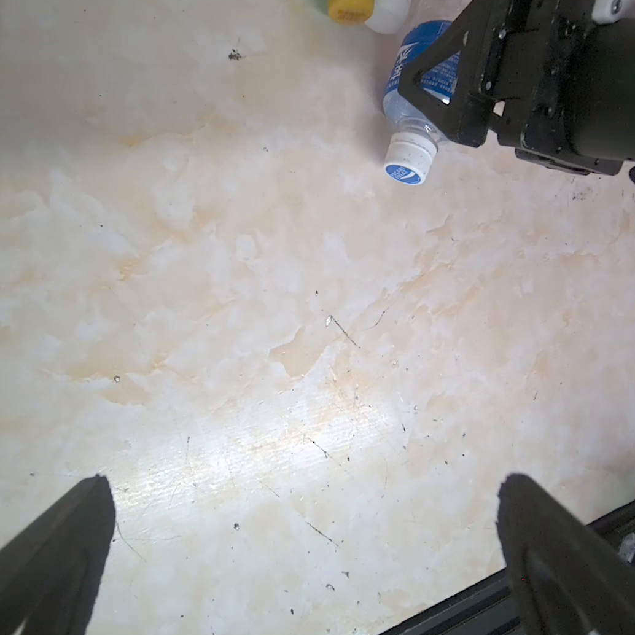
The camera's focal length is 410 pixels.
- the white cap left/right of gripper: Right.
